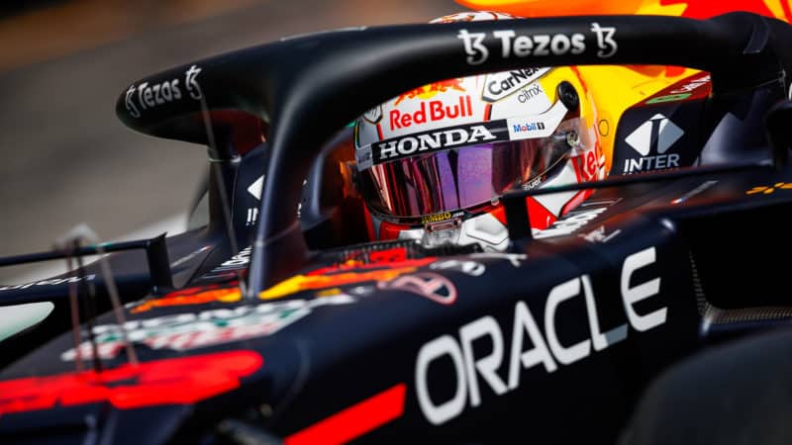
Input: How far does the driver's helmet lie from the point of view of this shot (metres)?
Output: 1.65
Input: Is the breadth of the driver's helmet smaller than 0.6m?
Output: Yes.
